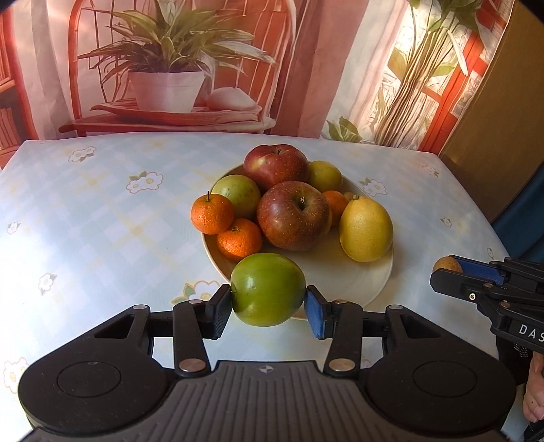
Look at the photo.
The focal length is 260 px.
hey, quick one: if someone slid the big lemon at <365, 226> over to the green apple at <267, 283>, would it be getting closer to the camera or farther from it? Answer: closer
left or right: which way does the big lemon go to reach the green apple? Answer: left
Considering the gripper fingers open to 4 in, is the green apple too wide to fit between them? (yes/no) Answer: no
Is the green apple at a larger or smaller distance from the camera than the beige plate at <339, 276>? Say farther or closer. Answer: closer
